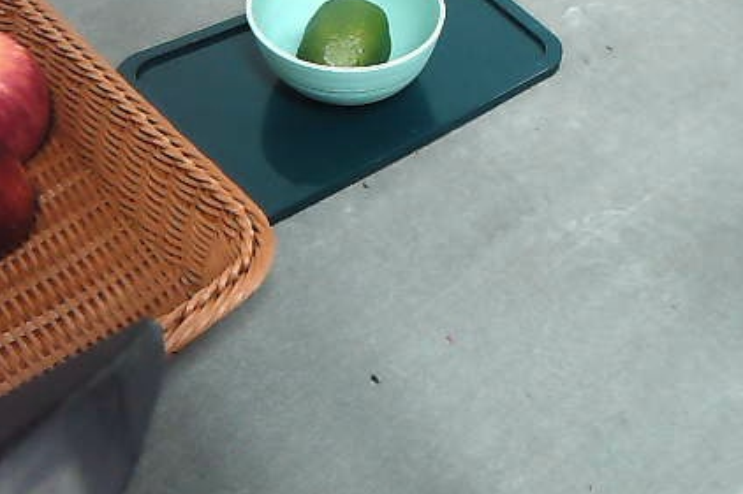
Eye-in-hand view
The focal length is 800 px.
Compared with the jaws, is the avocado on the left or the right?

left

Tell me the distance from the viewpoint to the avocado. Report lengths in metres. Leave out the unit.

0.504

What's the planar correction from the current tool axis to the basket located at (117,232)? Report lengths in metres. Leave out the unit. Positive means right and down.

(-0.185, 0.123)

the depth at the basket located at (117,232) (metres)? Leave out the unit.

0.429

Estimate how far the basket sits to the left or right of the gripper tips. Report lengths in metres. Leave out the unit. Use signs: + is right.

-0.185

